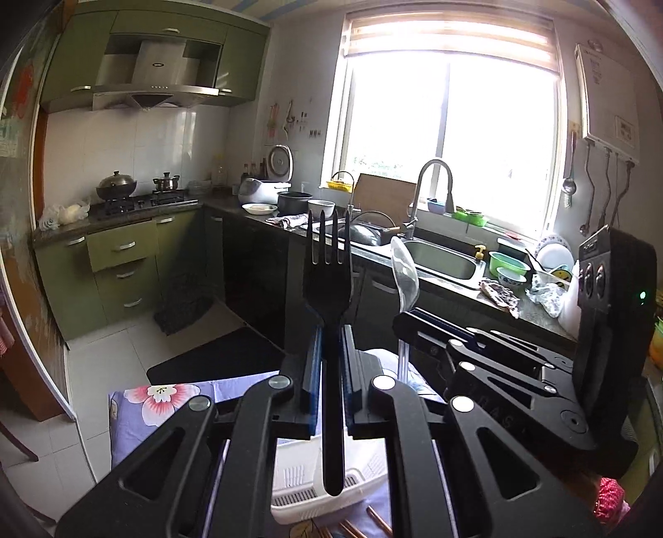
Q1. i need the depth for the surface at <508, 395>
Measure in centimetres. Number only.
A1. 7.1

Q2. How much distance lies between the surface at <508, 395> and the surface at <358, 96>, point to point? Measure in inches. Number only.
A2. 72.8

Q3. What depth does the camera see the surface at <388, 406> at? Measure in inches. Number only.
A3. 2.8

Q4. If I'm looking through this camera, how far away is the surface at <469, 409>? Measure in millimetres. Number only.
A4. 61

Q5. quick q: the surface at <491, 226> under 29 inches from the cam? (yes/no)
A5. No.

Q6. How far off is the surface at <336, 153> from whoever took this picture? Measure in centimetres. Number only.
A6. 161.9

